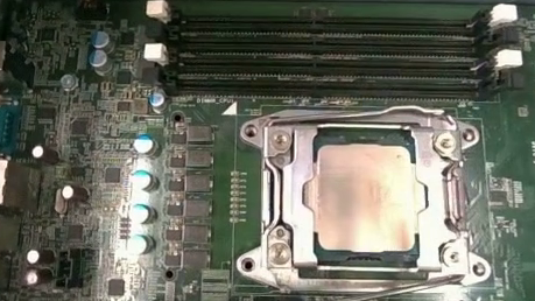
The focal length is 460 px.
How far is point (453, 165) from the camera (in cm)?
19.1
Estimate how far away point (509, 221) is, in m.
0.192
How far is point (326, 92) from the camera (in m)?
0.202
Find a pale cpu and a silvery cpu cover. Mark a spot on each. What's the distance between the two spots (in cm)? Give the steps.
Pale cpu: pixel (361, 196), depth ≈ 18.7 cm
Silvery cpu cover: pixel (288, 207), depth ≈ 18.9 cm
Gap in the image plane ≈ 3.0 cm
Depth gap = 18.9 - 18.7 = 0.2 cm
Straight-line distance = sqrt(gap in the image plane^2 + depth gap^2) = sqrt(3.0^2 + 0.2^2) = 3.0 cm
